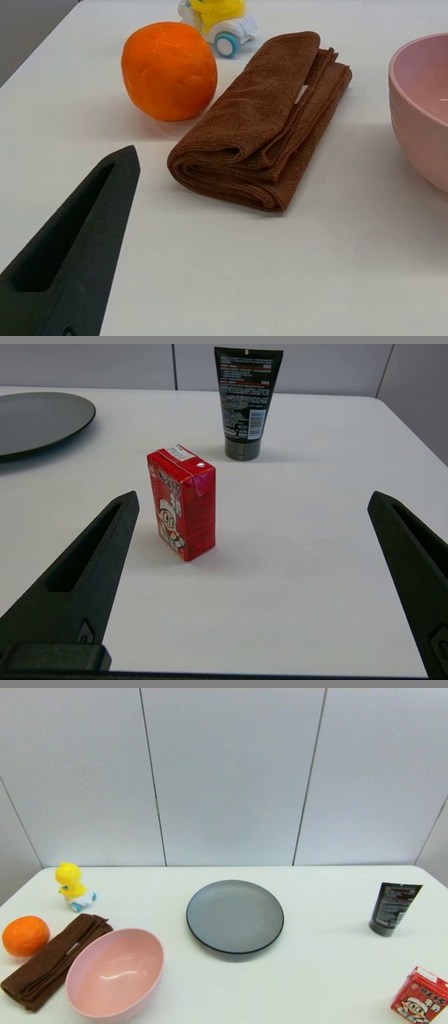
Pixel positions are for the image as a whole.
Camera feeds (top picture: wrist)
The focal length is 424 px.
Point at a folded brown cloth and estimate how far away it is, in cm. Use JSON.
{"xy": [262, 121], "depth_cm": 29.6}
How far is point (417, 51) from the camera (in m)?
0.30
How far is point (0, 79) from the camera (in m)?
0.68
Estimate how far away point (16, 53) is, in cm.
65.0
